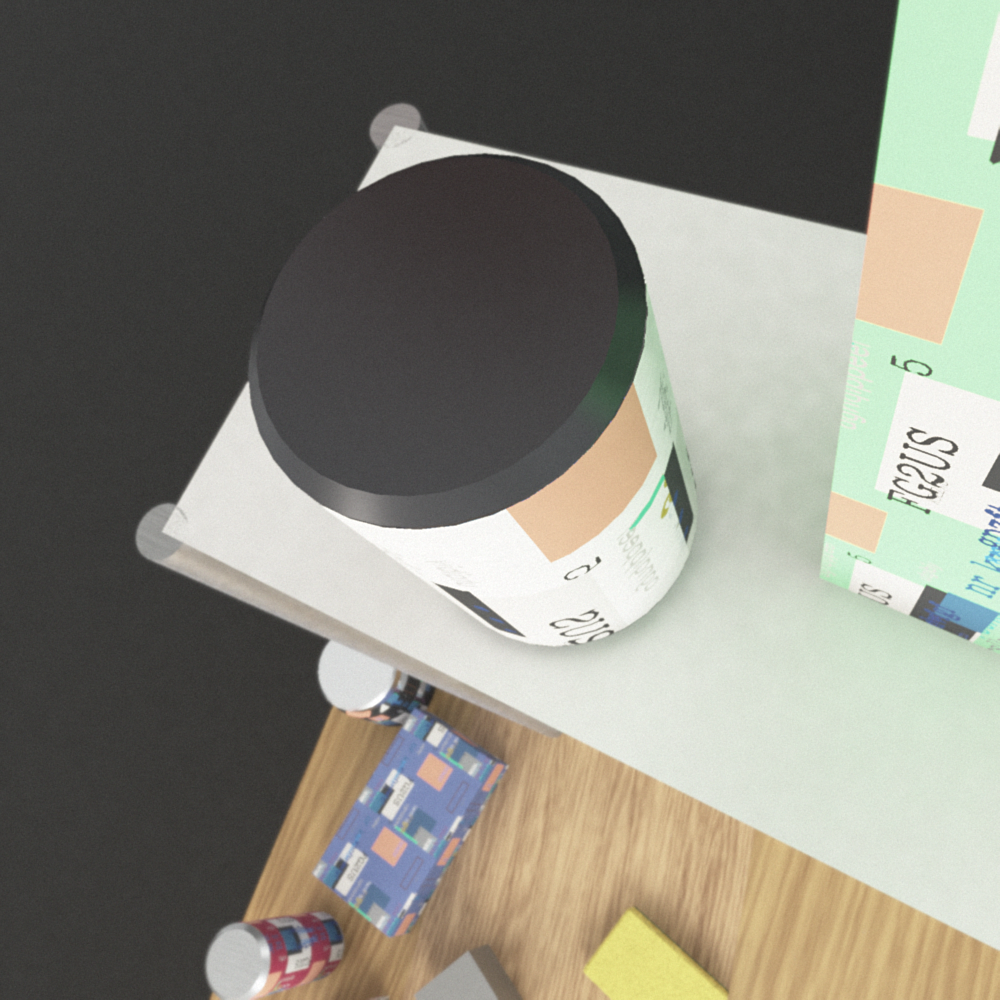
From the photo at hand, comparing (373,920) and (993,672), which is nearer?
(993,672)

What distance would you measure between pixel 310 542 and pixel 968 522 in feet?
0.600

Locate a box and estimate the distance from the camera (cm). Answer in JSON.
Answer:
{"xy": [409, 822], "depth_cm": 76.2}

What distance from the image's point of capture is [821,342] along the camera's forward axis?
0.255 metres

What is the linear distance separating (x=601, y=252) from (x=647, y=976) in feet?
2.221

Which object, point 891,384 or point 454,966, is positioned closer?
point 891,384

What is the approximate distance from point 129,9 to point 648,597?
267.3 cm

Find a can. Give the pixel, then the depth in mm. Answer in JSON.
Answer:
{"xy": [273, 955], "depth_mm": 677}

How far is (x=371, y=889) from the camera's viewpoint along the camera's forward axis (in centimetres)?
75.2

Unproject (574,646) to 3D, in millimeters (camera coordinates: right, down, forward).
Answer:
(20, 39, 246)

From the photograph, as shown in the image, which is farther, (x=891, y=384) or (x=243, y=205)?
(x=243, y=205)

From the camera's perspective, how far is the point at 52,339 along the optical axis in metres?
2.050

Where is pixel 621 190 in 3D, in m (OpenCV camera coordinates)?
(0.038, -0.097, 0.290)

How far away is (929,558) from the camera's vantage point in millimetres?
183

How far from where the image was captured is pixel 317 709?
1582mm

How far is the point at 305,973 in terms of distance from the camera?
28.58 inches

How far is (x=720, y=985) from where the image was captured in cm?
69.3

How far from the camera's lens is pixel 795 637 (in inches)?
9.11

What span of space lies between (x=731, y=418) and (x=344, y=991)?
70.4 cm
